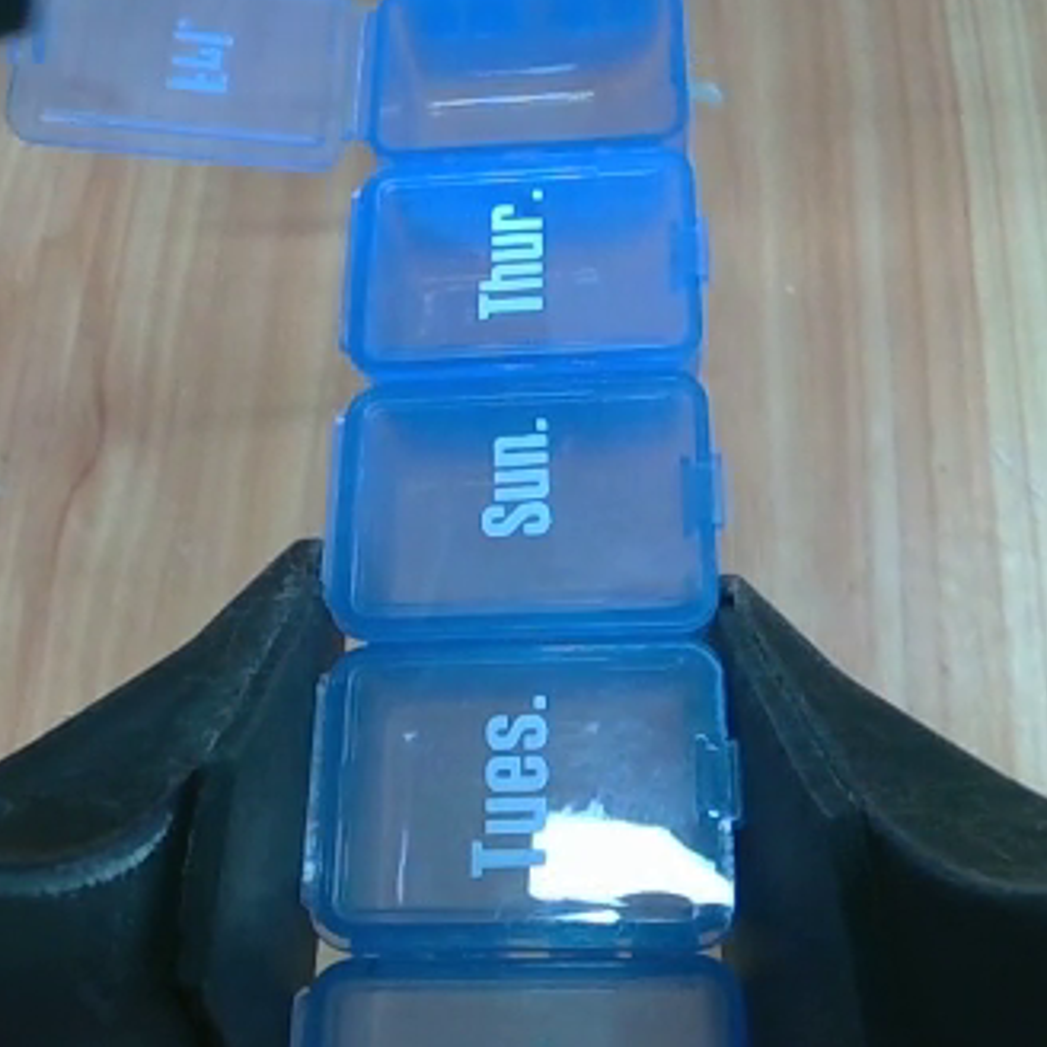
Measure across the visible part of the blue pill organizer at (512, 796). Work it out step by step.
Real size ≈ 2.7 cm
Edges: (520, 646), (520, 949)
Size in pixels = 949 - 646 = 303 px
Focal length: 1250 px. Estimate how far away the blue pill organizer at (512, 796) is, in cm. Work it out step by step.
Distance from the camera = focal length * real size / size in pixels = 1250 * 2.7 / 303 = 11.1 cm
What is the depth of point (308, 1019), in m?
0.094
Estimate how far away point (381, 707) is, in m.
0.116
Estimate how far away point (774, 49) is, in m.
0.210
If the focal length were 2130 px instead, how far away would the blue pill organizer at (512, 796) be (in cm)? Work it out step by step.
Distance from the camera = focal length * real size / size in pixels = 2130 * 2.7 / 303 = 19.0 cm
